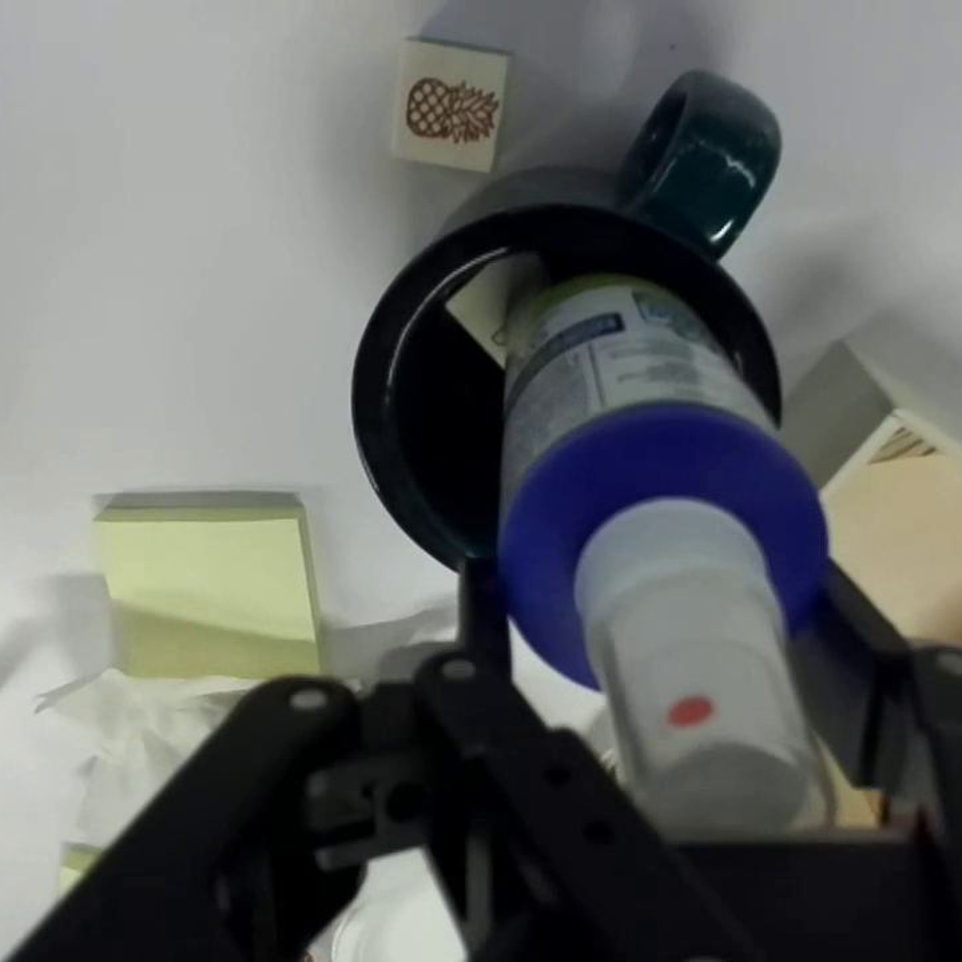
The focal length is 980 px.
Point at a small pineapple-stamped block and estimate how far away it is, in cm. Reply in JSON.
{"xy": [449, 108], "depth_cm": 26.8}
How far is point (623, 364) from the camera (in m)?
0.164
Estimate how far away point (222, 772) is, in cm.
10.3
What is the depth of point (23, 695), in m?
0.416
